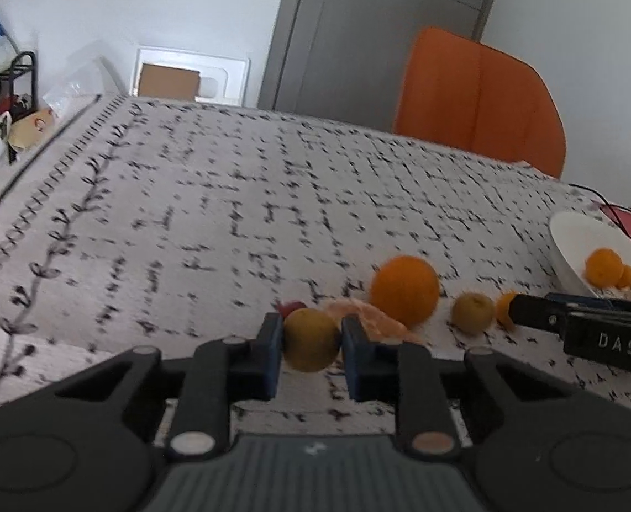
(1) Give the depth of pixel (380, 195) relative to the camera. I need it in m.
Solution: It's 0.355 meters away.
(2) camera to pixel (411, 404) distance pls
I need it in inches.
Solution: Estimated at 3.0 inches.
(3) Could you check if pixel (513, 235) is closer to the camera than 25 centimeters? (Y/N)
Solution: N
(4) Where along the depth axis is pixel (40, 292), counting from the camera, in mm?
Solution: 179 millimeters, roughly.
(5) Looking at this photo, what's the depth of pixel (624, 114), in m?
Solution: Close to 0.885 meters.
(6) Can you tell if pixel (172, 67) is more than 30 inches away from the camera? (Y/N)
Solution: Y
